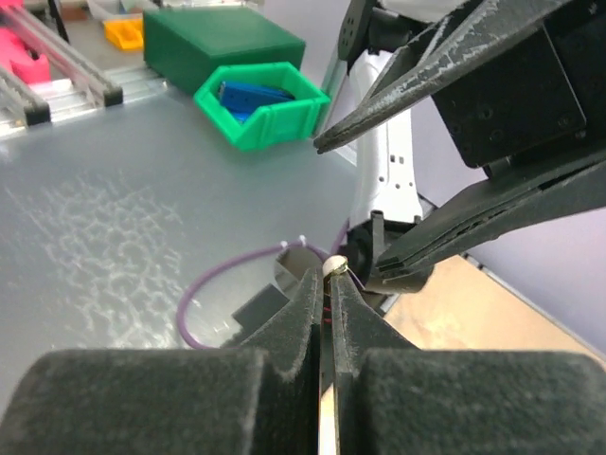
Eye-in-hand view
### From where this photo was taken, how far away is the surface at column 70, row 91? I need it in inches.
Along the camera's viewing axis, the surface at column 70, row 91 is 24.9 inches out.

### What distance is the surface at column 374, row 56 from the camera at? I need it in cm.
The depth of the surface at column 374, row 56 is 44.6 centimetres.

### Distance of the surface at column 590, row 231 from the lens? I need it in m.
The distance from the camera to the surface at column 590, row 231 is 0.559 metres.

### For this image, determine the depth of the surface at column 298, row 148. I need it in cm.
The surface at column 298, row 148 sits 70.7 centimetres from the camera.

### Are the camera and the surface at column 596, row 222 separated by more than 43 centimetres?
Yes.

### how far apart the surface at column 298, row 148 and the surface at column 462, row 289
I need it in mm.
distance from the surface at column 298, row 148 to the surface at column 462, row 289 is roughly 351 millimetres

